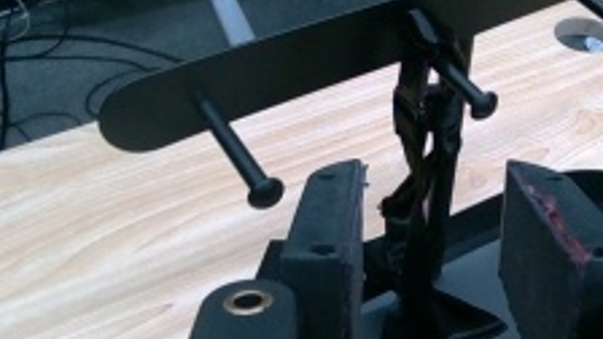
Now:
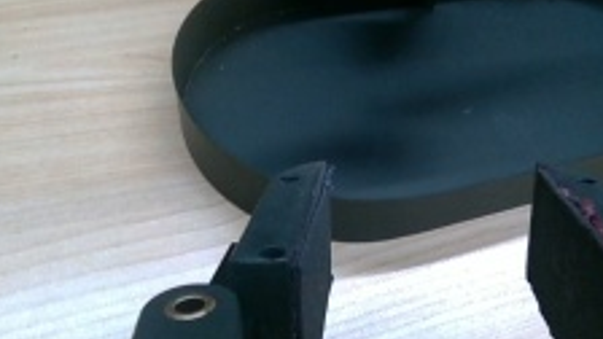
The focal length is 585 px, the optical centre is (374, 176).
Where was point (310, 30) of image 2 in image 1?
hidden
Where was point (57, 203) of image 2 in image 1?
out of view
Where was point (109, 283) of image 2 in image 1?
out of view
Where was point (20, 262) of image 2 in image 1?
out of view
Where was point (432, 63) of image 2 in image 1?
out of view
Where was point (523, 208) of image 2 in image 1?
out of view
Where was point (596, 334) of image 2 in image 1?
on the gripper
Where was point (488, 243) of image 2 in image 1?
out of view
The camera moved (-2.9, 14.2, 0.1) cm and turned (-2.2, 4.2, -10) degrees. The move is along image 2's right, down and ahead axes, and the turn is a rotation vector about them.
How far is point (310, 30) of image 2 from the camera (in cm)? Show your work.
Same point in image 1: hidden, so can't triangulate
Depth by eye ≈ 30.7 cm
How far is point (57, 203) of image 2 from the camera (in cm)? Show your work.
Same point in image 1: out of view, so can't triangulate
Depth by eye ≈ 22.4 cm
